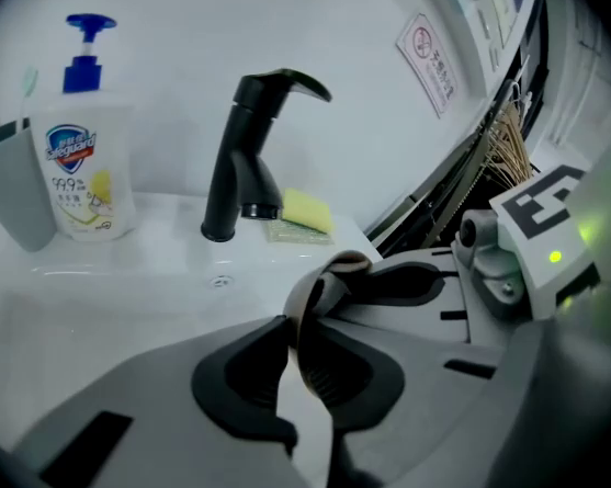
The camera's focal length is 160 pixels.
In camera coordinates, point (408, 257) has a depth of 126 millimeters.
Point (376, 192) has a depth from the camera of 425 millimeters.
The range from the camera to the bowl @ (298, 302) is 100 millimeters.
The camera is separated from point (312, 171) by 298 millimeters.
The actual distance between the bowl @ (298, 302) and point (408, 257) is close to 96 millimeters.
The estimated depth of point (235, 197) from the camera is 159 millimeters.
